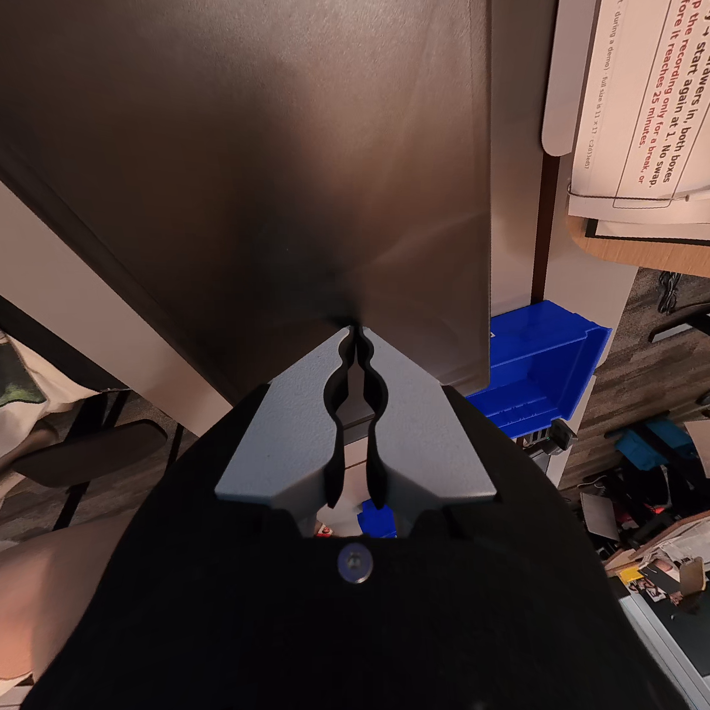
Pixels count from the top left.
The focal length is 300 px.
- Please tell me the depth of pixel <138, 216> as seen from the camera. [millimeters]
- 104 millimeters
- Which is further off, pixel <32, 23> or pixel <684, 104>?
- Pixel <684, 104>
- How far is it from pixel <241, 470> over to pixel <32, 23> in millimeters?
- 120 millimeters
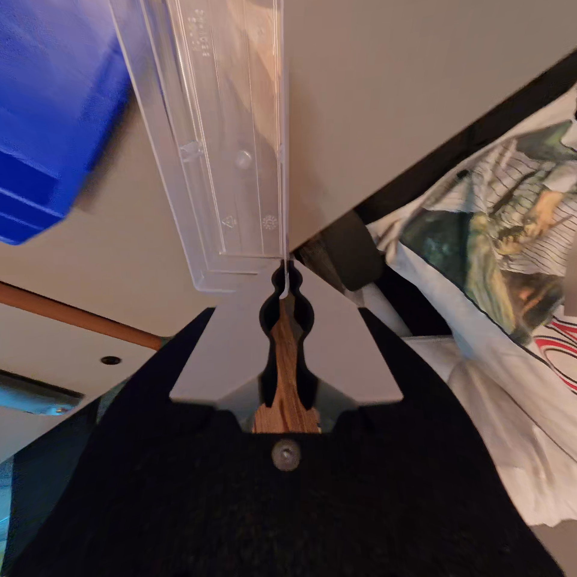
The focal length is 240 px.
- Please tell me the depth of pixel <52, 119> as seen from the camera. [millimeters]
- 230 millimeters
- Which is further off, pixel <135, 573> or pixel <29, 469>?
- Pixel <29, 469>
- How far is it from pixel <29, 469> over to pixel <135, 573> in millimeters?
- 1313 millimeters
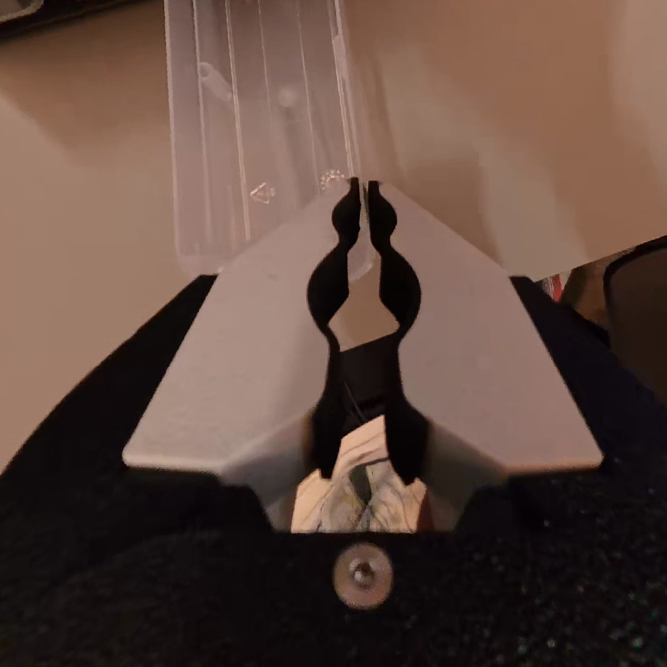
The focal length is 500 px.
- Please tell me the depth of pixel <265, 297> as seen from the camera. [millimeters]
- 93 millimeters
- Which is further off, pixel <312, 271> or pixel <367, 476>?
- Pixel <367, 476>
- How far is it from pixel <39, 47> over to pixel <312, 271> in millimeters?
- 245 millimeters
